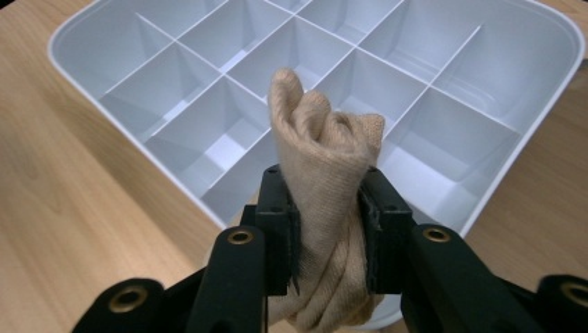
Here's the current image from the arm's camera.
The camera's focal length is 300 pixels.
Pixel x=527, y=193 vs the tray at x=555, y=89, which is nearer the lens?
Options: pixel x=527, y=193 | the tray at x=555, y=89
the tray at x=555, y=89
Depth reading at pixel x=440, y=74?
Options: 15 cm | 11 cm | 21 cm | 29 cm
21 cm
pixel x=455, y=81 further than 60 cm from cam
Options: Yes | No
No
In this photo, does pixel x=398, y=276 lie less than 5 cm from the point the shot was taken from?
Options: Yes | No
No
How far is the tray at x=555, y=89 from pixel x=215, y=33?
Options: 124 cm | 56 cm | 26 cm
26 cm
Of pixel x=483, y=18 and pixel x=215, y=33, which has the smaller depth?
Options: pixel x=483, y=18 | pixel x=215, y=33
pixel x=483, y=18
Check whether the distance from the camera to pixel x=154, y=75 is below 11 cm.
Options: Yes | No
No
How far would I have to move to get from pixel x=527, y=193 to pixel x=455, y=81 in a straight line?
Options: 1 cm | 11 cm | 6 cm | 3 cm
11 cm
